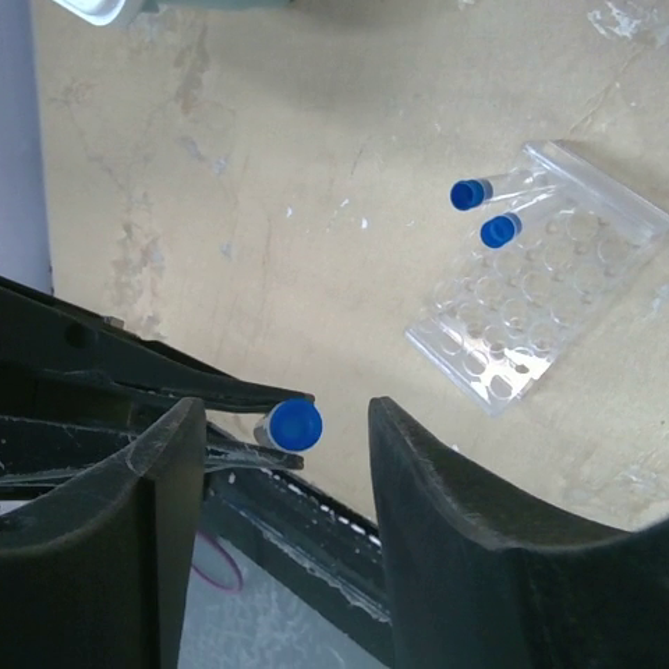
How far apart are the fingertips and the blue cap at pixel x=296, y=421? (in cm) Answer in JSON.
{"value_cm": 0.6}
